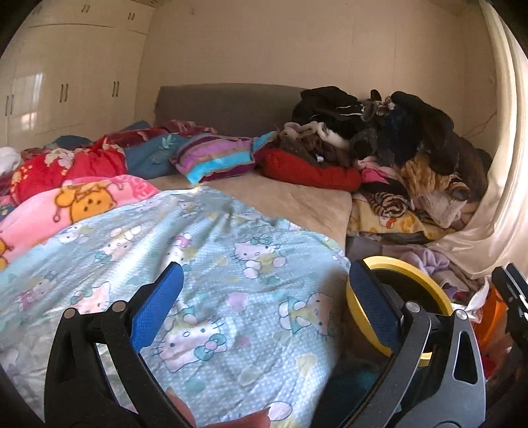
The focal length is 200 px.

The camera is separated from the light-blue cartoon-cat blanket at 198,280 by 32.7 centimeters.
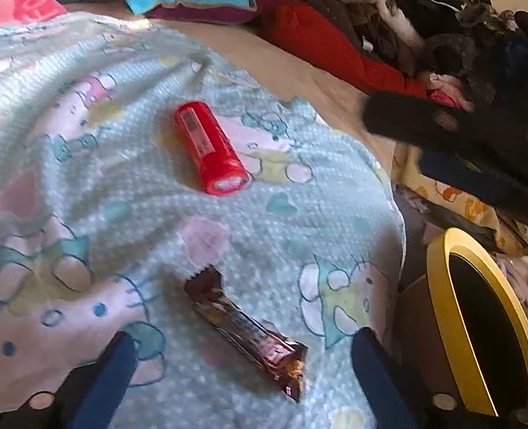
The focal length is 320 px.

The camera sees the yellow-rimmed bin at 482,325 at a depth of 35.1 centimeters.
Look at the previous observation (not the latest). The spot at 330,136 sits 100.1 centimeters from the camera.
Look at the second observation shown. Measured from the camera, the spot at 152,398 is 11.5 centimeters away.
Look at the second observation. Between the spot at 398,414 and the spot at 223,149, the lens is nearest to the spot at 398,414.
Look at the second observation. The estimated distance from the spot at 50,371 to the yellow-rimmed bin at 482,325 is 47.7 centimeters.
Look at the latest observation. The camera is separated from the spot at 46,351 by 10.5 centimeters.
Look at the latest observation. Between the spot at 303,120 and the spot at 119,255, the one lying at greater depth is the spot at 303,120.
